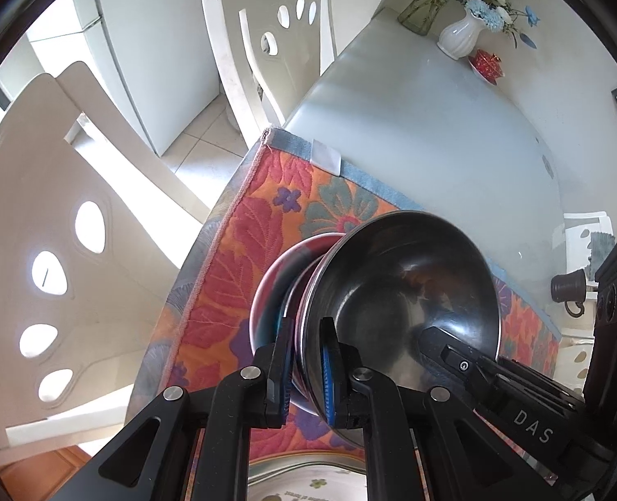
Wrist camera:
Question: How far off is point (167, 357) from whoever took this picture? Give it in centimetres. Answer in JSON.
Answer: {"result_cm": 18.6}

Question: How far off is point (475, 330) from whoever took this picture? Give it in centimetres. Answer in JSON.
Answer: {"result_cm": 12.2}

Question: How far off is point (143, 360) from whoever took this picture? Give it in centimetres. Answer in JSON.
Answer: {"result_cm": 19.0}

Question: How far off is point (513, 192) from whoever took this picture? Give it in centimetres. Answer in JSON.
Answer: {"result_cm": 38.6}

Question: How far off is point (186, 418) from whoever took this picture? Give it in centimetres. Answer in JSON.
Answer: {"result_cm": 5.8}

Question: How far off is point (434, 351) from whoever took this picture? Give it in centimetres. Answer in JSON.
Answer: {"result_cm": 12.5}

